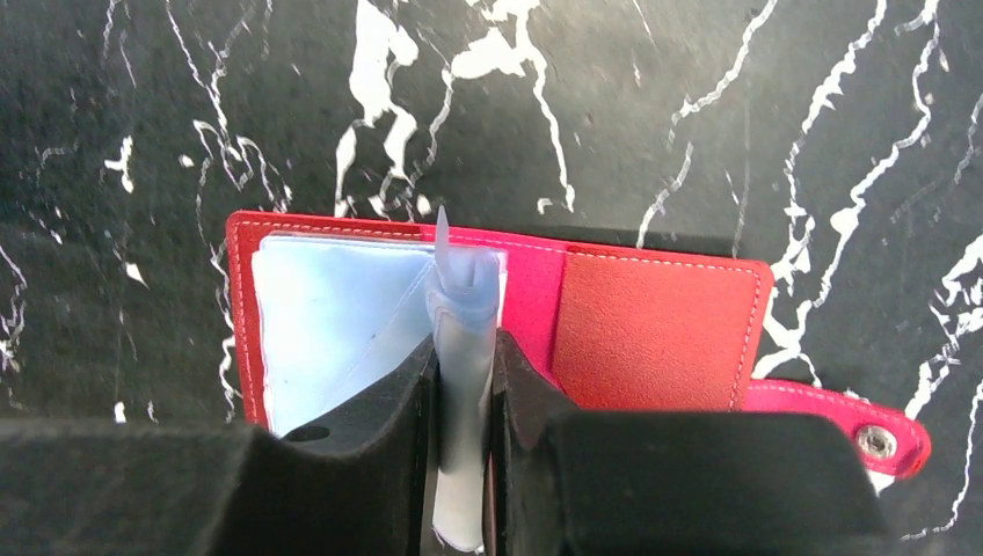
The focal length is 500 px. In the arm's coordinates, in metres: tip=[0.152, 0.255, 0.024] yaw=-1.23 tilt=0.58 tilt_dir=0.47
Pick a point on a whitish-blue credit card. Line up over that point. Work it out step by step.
Whitish-blue credit card: pixel (464, 465)
Where the gripper would land: (465, 342)
Error right in the image ≈ 0.002 m
Error up in the image ≈ -0.023 m
Image right, in the arm's axes = (cos(yaw), sin(yaw)) = (cos(-1.23), sin(-1.23)) = (0.334, -0.942)
Image up, in the arm's axes = (-sin(yaw), cos(yaw)) = (0.942, 0.334)
Move = error right · image right + error up · image up = 0.002 · (0.334, -0.942) + (-0.023) · (0.942, 0.334) = (-0.021, -0.010) m
Target = tip + move = (0.152, 0.255) + (-0.021, -0.010) = (0.131, 0.245) m
Distance to move = √((-0.021)² + (-0.010)²) = 0.023 m
Lined up to begin with (within 0.02 m)? 0.023 ≥ 0.02, so no
